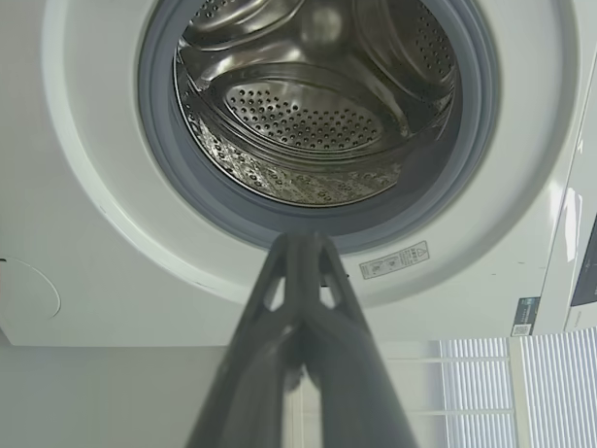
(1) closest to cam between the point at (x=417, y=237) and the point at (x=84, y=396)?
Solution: the point at (x=417, y=237)
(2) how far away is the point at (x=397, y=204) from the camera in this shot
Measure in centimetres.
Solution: about 52.8 centimetres
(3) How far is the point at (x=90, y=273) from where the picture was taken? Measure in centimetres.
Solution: about 58.5 centimetres
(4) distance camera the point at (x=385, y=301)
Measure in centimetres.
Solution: about 57.7 centimetres
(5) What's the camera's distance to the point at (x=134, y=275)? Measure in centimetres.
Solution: about 58.0 centimetres
